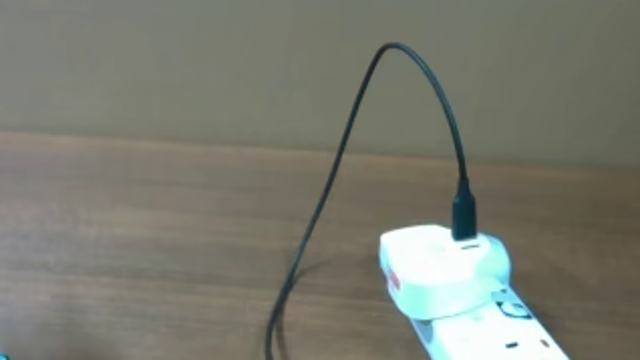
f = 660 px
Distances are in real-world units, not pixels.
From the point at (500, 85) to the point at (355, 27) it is 144 mm.
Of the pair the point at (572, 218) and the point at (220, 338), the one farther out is the point at (572, 218).
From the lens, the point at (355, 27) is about 598 mm away.
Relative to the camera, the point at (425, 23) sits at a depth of 582 mm.
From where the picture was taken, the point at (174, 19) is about 635 mm away.
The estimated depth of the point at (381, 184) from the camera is 584 mm.
